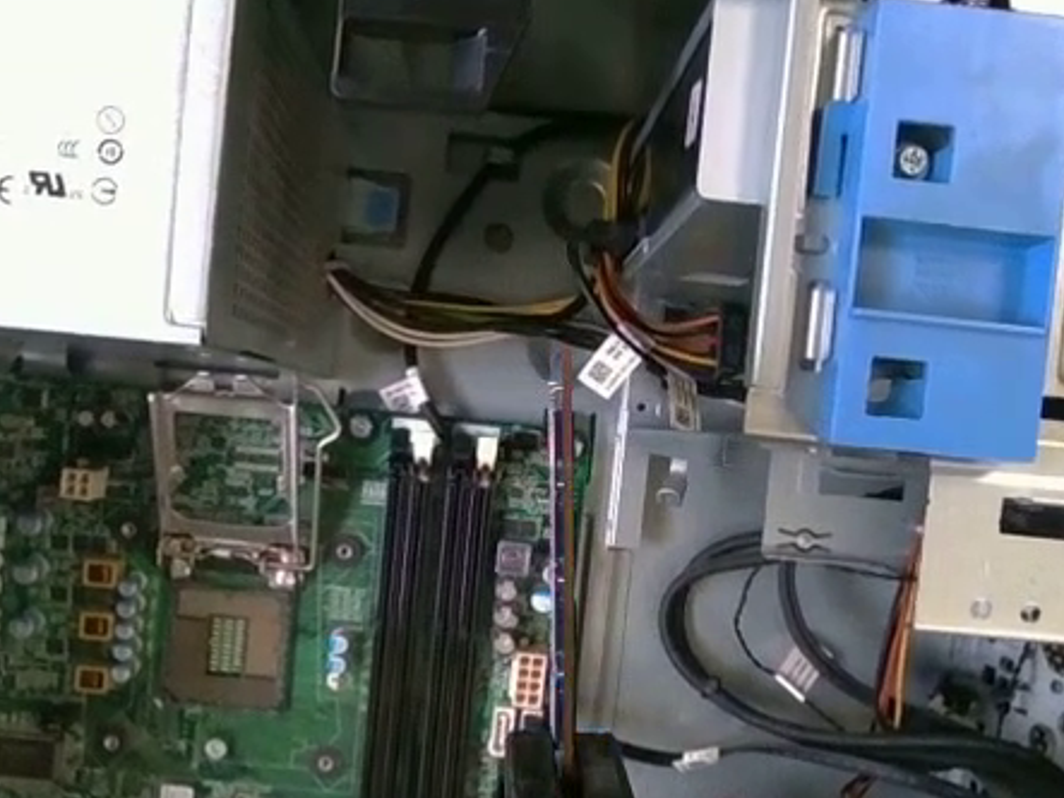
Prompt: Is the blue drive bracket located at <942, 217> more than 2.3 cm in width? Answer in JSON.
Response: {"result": true}

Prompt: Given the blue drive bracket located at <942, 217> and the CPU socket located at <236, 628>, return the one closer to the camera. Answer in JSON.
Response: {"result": "blue drive bracket"}

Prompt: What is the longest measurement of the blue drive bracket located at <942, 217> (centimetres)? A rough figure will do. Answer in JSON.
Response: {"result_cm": 8}

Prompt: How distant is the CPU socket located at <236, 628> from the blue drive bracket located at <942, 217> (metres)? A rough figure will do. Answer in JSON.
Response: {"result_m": 0.25}

